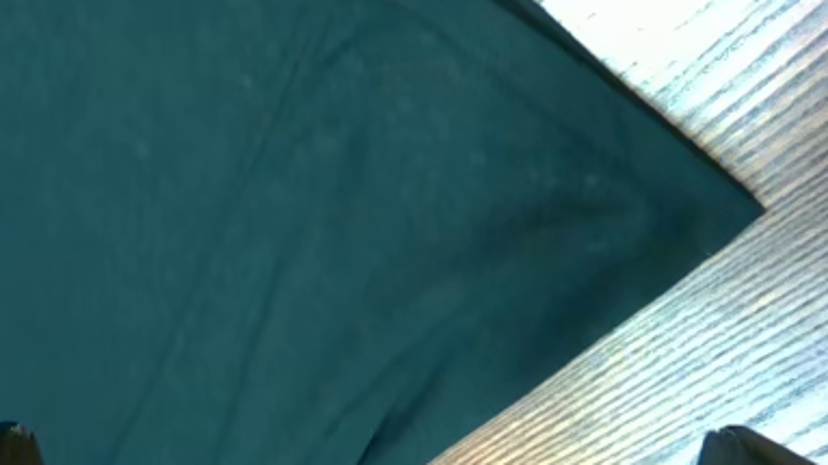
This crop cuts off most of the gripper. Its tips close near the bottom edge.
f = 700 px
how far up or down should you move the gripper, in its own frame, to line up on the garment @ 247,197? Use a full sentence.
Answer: The TCP, moving up or down in the gripper frame to center on the garment @ 247,197, needs to go 0.038 meters down.
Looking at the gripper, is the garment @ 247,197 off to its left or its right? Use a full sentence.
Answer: To reach the garment @ 247,197, the hand has to go left.
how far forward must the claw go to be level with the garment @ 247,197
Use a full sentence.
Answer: In the gripper's forward direction, the gap from the tips to the garment @ 247,197 measures 0.172 meters.
